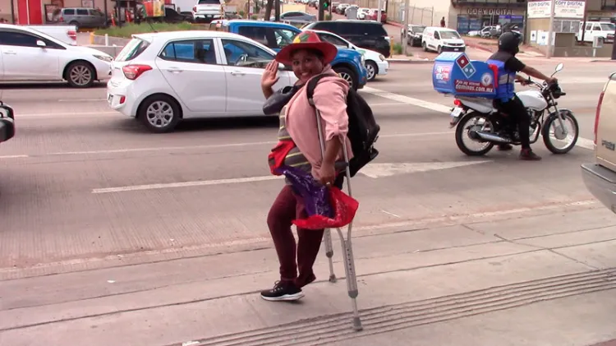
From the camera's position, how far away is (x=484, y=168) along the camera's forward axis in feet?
30.0

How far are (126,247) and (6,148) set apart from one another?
15.5 ft

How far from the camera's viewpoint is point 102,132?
35.4 ft

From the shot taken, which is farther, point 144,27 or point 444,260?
point 144,27

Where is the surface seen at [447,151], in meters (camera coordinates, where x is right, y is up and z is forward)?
(2.15, 0.33, 10.12)

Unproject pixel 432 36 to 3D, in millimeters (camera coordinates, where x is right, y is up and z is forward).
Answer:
(7870, 8623, 41406)

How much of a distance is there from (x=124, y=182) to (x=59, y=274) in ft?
9.08

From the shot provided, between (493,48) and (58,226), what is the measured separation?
4471 centimetres

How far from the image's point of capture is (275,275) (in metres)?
5.03

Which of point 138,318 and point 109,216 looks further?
point 109,216

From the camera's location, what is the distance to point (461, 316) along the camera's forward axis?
4.31 meters

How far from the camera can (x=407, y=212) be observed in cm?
705

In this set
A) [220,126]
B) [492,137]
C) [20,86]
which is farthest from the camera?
[20,86]

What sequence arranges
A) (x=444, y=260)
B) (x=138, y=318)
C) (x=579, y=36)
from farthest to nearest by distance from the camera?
(x=579, y=36) → (x=444, y=260) → (x=138, y=318)

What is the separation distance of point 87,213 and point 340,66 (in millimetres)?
10664

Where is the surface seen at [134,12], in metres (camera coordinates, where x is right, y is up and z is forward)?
(-14.73, 13.58, 55.53)

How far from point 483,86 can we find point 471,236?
3654 millimetres

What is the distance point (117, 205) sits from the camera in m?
6.93

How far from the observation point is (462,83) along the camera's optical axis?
930 centimetres

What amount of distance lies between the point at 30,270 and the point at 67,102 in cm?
969

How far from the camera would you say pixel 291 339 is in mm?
3918

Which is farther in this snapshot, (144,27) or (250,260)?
(144,27)

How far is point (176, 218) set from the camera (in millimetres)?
6582
